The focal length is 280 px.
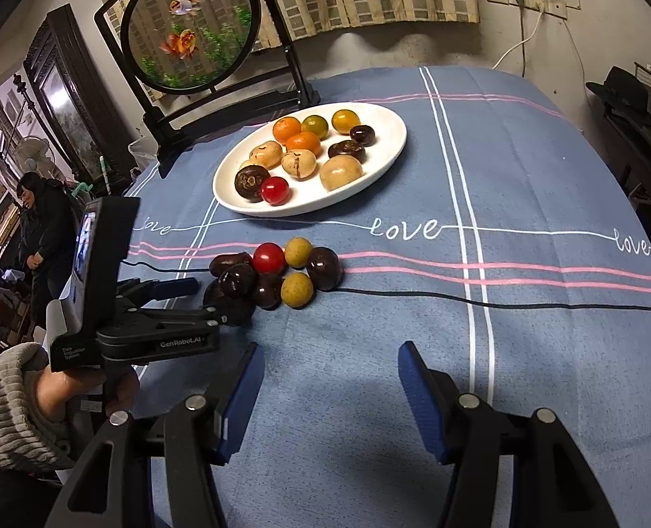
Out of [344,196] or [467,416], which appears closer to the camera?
[467,416]

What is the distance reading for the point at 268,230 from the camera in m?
0.301

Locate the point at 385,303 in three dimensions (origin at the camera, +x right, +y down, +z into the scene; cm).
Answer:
(4.5, 3.0, 20.7)

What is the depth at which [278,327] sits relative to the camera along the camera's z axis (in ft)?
0.735

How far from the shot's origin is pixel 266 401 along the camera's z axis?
0.185m

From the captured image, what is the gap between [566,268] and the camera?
0.162 m

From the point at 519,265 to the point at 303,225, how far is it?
21.0cm

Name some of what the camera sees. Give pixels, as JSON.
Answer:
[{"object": "black stand", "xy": [187, 36]}]

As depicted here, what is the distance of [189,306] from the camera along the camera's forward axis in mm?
270

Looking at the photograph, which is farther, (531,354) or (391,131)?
(391,131)

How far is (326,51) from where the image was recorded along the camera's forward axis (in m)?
0.856

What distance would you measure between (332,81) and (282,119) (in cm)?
26.3

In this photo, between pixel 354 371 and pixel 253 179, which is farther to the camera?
pixel 253 179

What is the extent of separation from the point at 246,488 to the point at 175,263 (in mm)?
272

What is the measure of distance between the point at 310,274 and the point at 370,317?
0.060 metres

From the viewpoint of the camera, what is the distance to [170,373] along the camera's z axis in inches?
8.82

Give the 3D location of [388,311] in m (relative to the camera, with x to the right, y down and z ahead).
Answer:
(0.047, 0.035, 0.202)

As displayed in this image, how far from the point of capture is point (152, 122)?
47.5cm
